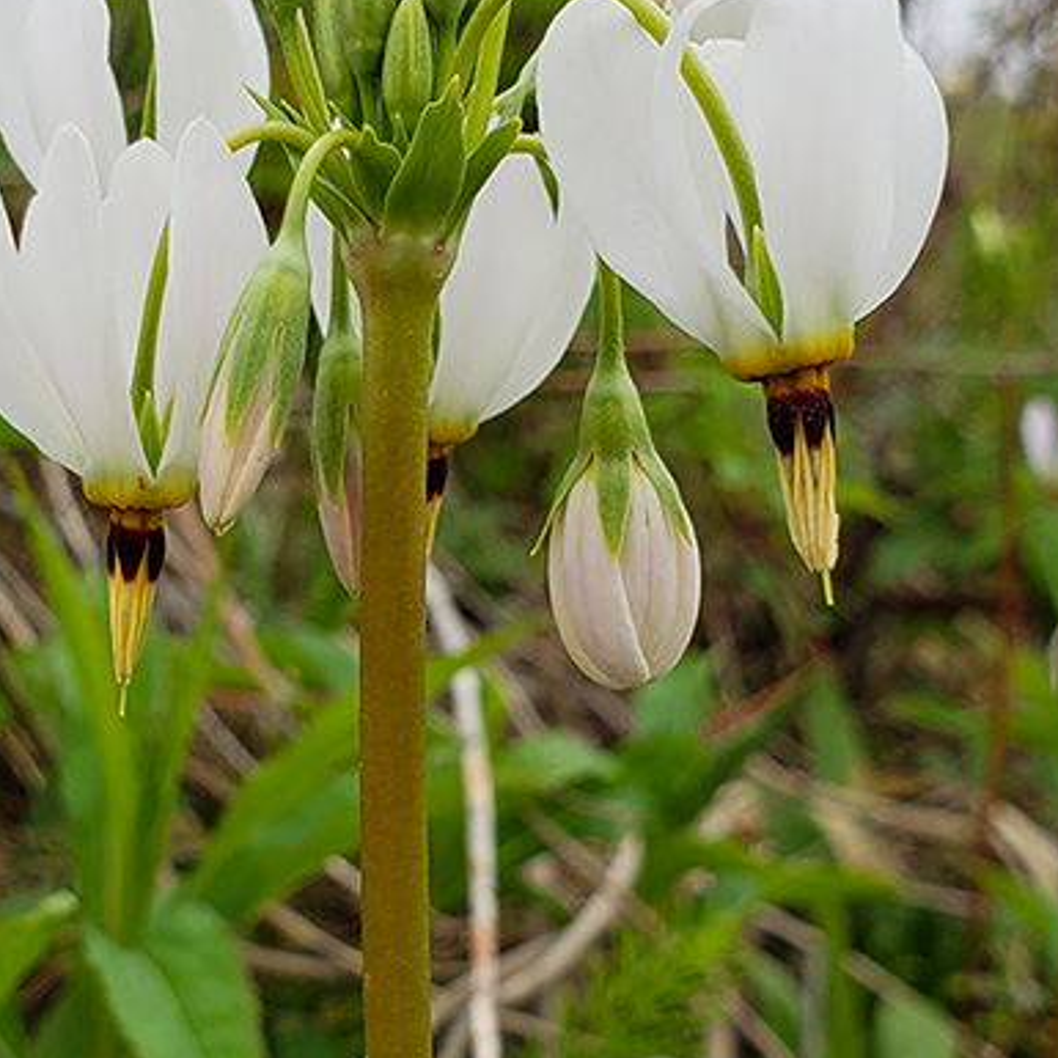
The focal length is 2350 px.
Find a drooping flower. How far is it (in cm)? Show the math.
Pixel: (809, 188)
Opposite edges: (710, 1), (831, 567)
Span in pixels = sqrt((831 - 710)^2 + (567 - 1)^2) = 579 px
Physical span: about 2.5 cm
Depth = focal length * physical span / span in pixels = 2350 * 2.5 / 579 = 10.1 cm
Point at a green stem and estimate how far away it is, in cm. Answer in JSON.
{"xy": [397, 974], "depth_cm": 10.2}
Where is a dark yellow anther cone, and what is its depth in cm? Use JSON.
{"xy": [130, 586], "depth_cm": 11.0}
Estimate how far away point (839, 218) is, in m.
0.10
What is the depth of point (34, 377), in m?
0.11
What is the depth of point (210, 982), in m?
0.17
